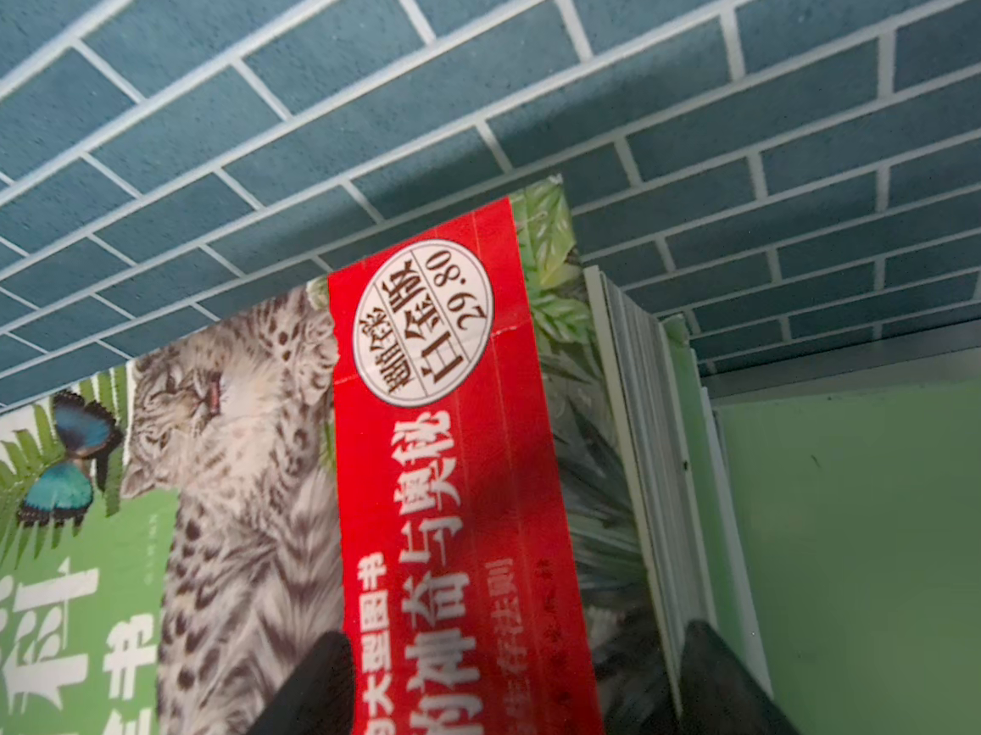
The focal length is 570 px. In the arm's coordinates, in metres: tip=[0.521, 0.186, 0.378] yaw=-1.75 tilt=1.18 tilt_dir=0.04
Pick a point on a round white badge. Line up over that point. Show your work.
Round white badge: at (425, 317)
Where the gripper would land: (497, 658)
Error right in the picture ≈ -0.010 m
Error up in the picture ≈ 0.060 m
Picture right, in the arm's axes = (cos(yaw), sin(yaw)) = (cos(-1.75), sin(-1.75)) = (-0.178, -0.984)
Picture up, in the arm's axes = (-sin(yaw), cos(yaw)) = (0.984, -0.178)
Move = error right × picture right + error up × picture up = -0.010 × (-0.178, -0.984) + 0.060 × (0.984, -0.178) = (0.061, -0.001) m
Goal = tip + move = (0.521, 0.186) + (0.061, -0.001) = (0.582, 0.185) m
Length of the move = √(0.061² + (-0.001)²) = 0.061 m
Lined up to begin with (within 0.02 m)? 0.061 ≥ 0.02, so no
